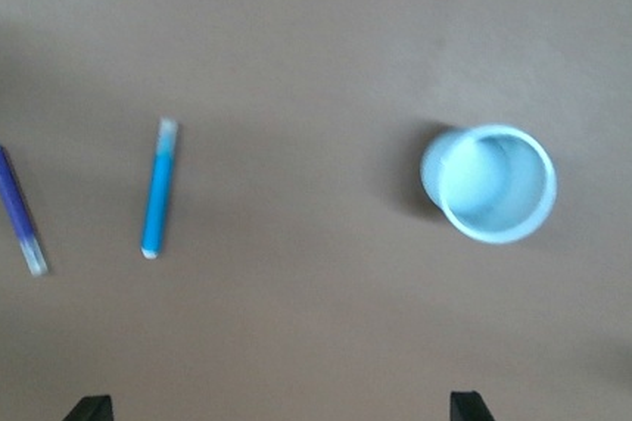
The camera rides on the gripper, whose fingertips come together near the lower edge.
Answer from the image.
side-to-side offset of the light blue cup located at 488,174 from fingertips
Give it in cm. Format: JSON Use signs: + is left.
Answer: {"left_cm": -16.8}
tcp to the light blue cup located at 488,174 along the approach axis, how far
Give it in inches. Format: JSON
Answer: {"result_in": 14.3}
